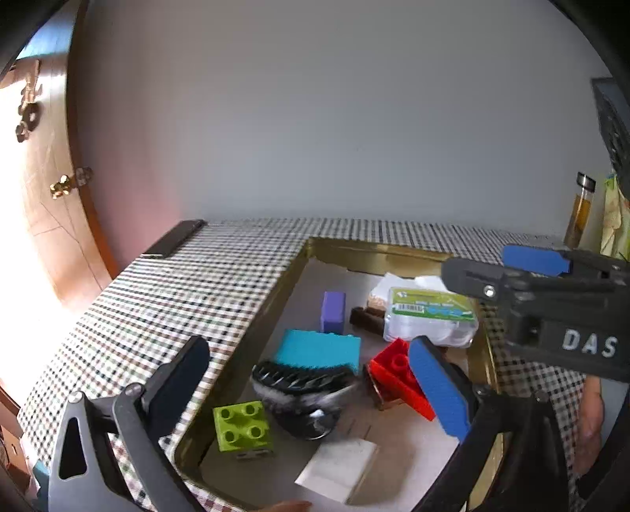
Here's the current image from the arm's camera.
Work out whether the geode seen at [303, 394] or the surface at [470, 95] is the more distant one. The surface at [470, 95] is further.
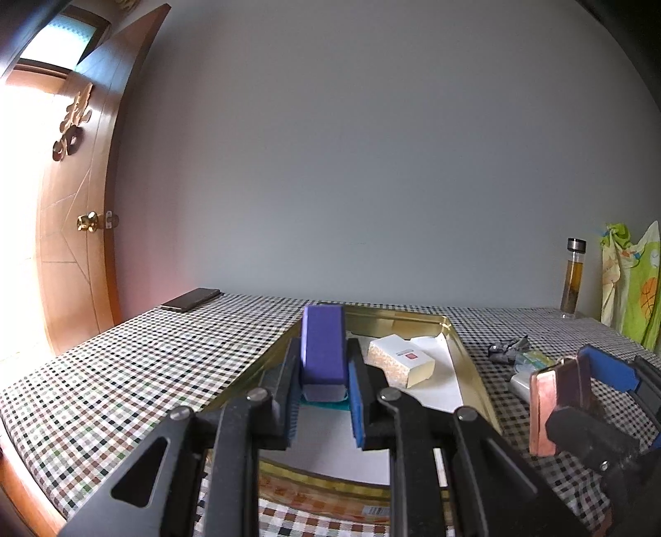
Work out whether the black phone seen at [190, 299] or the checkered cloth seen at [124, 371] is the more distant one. The black phone is further.
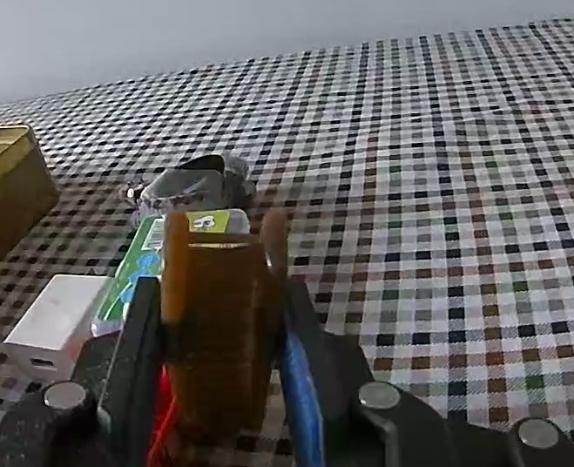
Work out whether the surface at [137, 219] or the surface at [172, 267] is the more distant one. The surface at [137, 219] is further.
